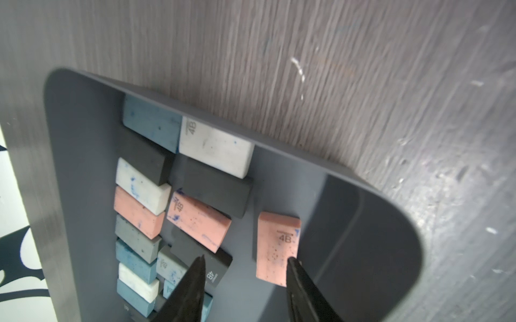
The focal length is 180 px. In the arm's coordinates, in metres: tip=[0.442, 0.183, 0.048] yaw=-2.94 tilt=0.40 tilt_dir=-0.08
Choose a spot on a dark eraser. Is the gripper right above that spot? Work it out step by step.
Dark eraser: at (214, 187)
Where the gripper would land: (262, 240)
Gap right in the image ~ -0.032 m
Gap up in the image ~ 0.028 m
Image right, in the arm's axes = (cos(yaw), sin(yaw)) = (cos(-2.94), sin(-2.94)) = (-0.980, -0.200)
Image up, in the arm's axes = (-sin(yaw), cos(yaw)) = (0.200, -0.980)
Move = gap right * image right + gap up * image up = -0.032 * (-0.980, -0.200) + 0.028 * (0.200, -0.980) = (0.037, -0.021) m
New position = tip + move = (0.442, 0.183) + (0.037, -0.021) = (0.479, 0.162) m
Length of the move = sqrt(0.037**2 + (-0.021)**2) = 0.043 m
Lined up (within 0.02 m)? 0.043 >= 0.02, so no
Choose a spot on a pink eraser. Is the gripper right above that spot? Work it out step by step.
Pink eraser: at (278, 228)
Where the gripper would land: (262, 240)
Gap right in the image ~ 0.010 m
Gap up in the image ~ 0.010 m
Image right, in the arm's axes = (cos(yaw), sin(yaw)) = (cos(-2.94), sin(-2.94)) = (-0.980, -0.200)
Image up, in the arm's axes = (-sin(yaw), cos(yaw)) = (0.200, -0.980)
Move = gap right * image right + gap up * image up = 0.010 * (-0.980, -0.200) + 0.010 * (0.200, -0.980) = (-0.008, -0.012) m
New position = tip + move = (0.442, 0.183) + (-0.008, -0.012) = (0.434, 0.171) m
Length of the move = sqrt((-0.008)**2 + (-0.012)**2) = 0.014 m
Lined up (within 0.02 m)? 0.014 < 0.02, so yes
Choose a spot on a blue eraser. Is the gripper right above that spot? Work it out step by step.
Blue eraser: at (149, 120)
Where the gripper would land: (262, 240)
Gap right in the image ~ -0.078 m
Gap up in the image ~ 0.064 m
Image right, in the arm's axes = (cos(yaw), sin(yaw)) = (cos(-2.94), sin(-2.94)) = (-0.980, -0.200)
Image up, in the arm's axes = (-sin(yaw), cos(yaw)) = (0.200, -0.980)
Move = gap right * image right + gap up * image up = -0.078 * (-0.980, -0.200) + 0.064 * (0.200, -0.980) = (0.089, -0.047) m
New position = tip + move = (0.442, 0.183) + (0.089, -0.047) = (0.531, 0.136) m
Length of the move = sqrt(0.089**2 + (-0.047)**2) = 0.101 m
Lined up (within 0.02 m)? 0.101 >= 0.02, so no
